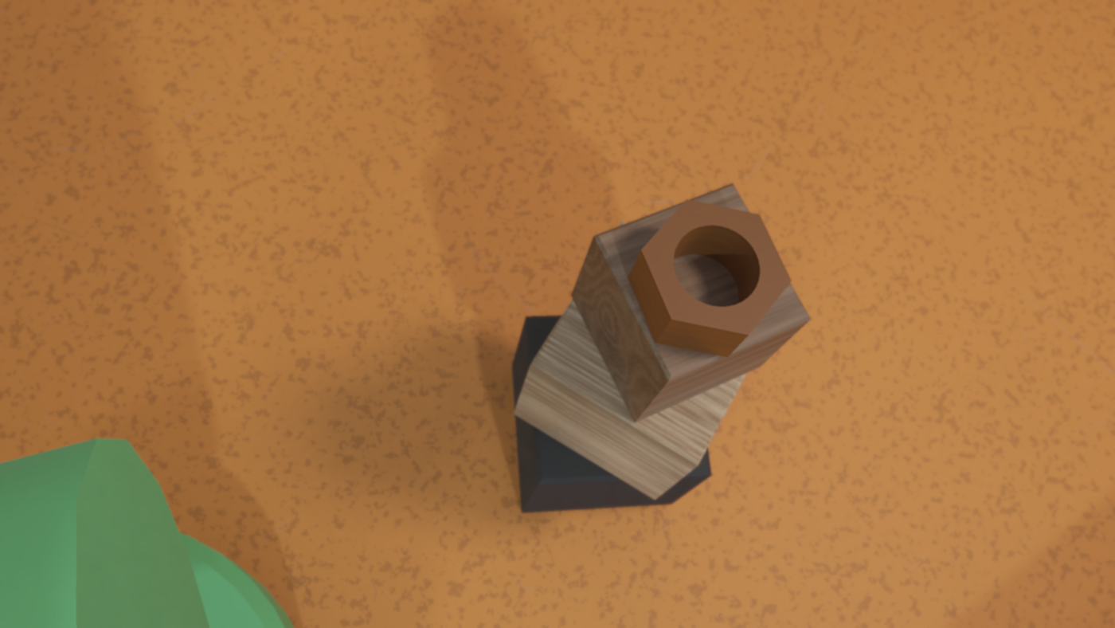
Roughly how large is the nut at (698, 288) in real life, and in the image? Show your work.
Actual span ≈ 3.1 cm
Edges: (654, 338), (761, 218)
Span in pixels = √((761 - 654)² + (338 - 218)²) = 161 px
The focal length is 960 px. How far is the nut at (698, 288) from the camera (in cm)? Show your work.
Distance from the camera = focal length × actual span / span in pixels = 960 × 3.1 / 161 = 18.5 cm
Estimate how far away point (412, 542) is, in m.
0.29
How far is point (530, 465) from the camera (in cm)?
27.3
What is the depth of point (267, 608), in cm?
25.1
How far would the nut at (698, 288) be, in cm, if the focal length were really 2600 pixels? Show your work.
Distance from the camera = focal length × actual span / span in pixels = 2600 × 3.1 / 161 = 50.1 cm
